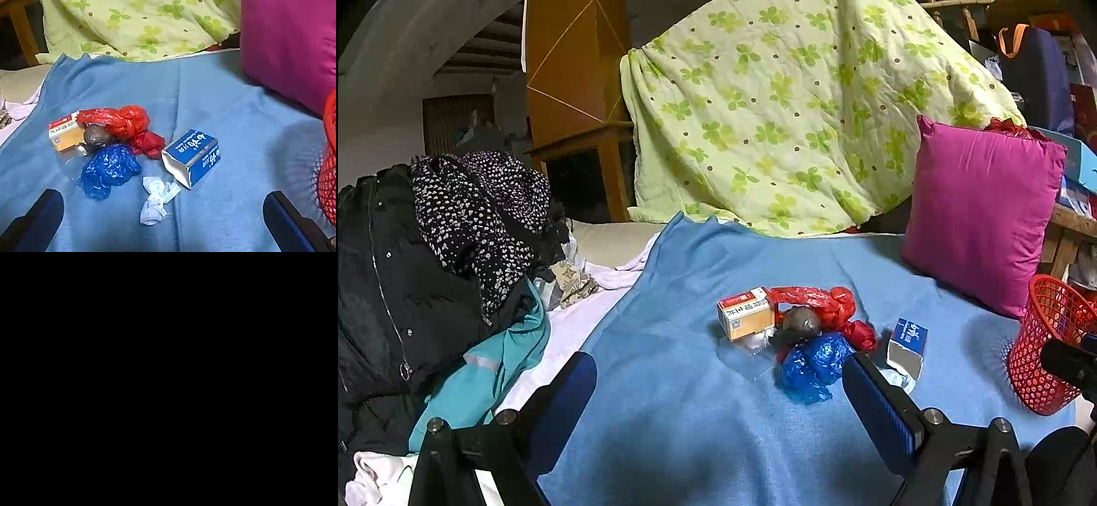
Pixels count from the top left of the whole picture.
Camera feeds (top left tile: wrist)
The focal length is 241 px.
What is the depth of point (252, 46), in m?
0.527
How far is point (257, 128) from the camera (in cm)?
45.0
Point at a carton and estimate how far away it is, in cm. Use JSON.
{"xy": [193, 157], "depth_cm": 35.5}
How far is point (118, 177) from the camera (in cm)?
38.1
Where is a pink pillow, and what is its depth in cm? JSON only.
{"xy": [310, 20], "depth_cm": 34.6}
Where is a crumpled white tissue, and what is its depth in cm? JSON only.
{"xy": [158, 199], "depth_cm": 33.0}
